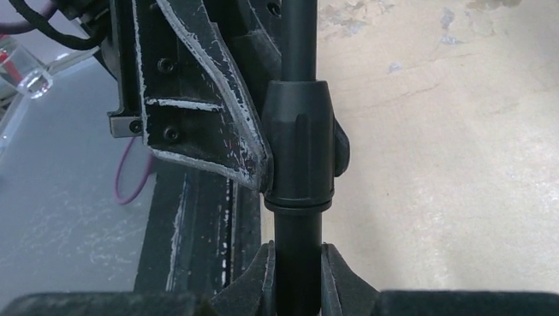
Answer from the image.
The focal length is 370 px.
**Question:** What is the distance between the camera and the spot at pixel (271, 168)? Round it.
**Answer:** Measured from the camera, the spot at pixel (271, 168) is 12 cm away.

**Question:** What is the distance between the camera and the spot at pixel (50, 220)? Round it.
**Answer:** Measured from the camera, the spot at pixel (50, 220) is 55 cm away.

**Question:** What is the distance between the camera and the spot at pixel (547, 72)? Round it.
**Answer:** Measured from the camera, the spot at pixel (547, 72) is 34 cm away.

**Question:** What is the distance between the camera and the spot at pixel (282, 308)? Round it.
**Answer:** Measured from the camera, the spot at pixel (282, 308) is 12 cm away.

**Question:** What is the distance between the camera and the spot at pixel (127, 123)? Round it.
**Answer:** Measured from the camera, the spot at pixel (127, 123) is 17 cm away.

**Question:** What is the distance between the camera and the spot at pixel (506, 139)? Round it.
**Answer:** Measured from the camera, the spot at pixel (506, 139) is 32 cm away.

